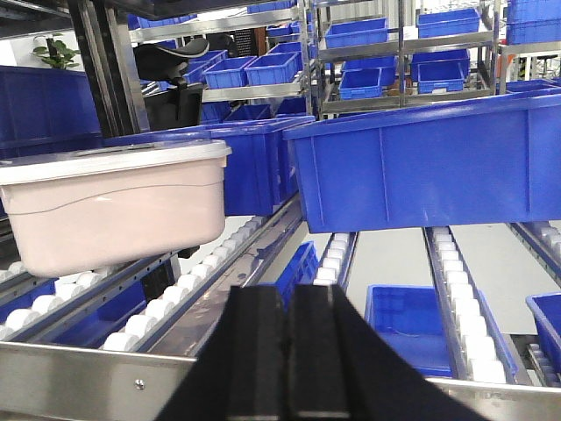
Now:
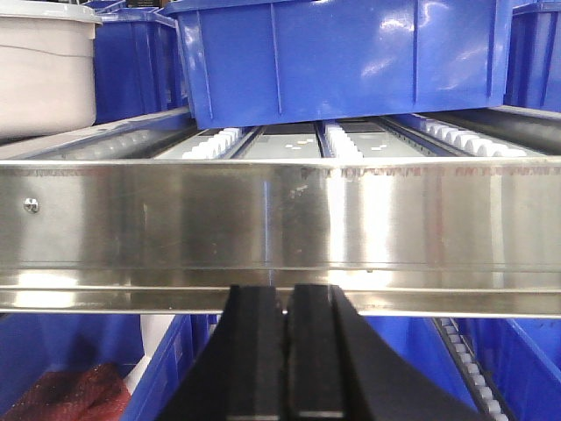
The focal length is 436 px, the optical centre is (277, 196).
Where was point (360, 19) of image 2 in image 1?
[468, 137]
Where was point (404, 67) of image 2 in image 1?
[516, 179]
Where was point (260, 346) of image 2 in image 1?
on the gripper
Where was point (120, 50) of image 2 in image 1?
[240, 157]
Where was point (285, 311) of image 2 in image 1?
on the gripper
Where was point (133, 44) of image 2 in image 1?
[252, 151]
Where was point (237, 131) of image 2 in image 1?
[347, 237]
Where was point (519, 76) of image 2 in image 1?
out of view
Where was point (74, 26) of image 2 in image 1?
[210, 162]
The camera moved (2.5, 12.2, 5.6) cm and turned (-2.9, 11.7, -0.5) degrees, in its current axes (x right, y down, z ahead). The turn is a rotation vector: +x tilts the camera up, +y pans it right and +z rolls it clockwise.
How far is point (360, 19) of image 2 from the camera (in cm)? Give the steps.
Same point in image 1: (468, 137)
Lens distortion: small
With the camera's turn undone = (468, 137) rotated by (2.9, -11.7, 0.5) degrees = (371, 120)
Parallax in y = 120 - 19 = 101 px
Pixels from centre = 120 - 196 = -76 px
Depth = (focal length * move down - pixels from centre * move ahead) / parallax = (436 * 12.2 - (-76) * 5.6) / 101 = (5319.2 - (-425.6)) / 101 = 5744.8 / 101 = 56.9 cm
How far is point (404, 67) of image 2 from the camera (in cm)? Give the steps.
Same point in image 1: (516, 179)
Lens distortion: small
With the camera's turn undone = (516, 179) rotated by (2.9, -11.7, 0.5) degrees = (411, 161)
Parallax in y = 161 - 67 = 94 px
Pixels from centre = 161 - 196 = -35 px
Depth = (focal length * move down - pixels from centre * move ahead) / parallax = (436 * 12.2 - (-35) * 5.6) / 94 = (5319.2 - (-196)) / 94 = 5515.2 / 94 = 58.7 cm
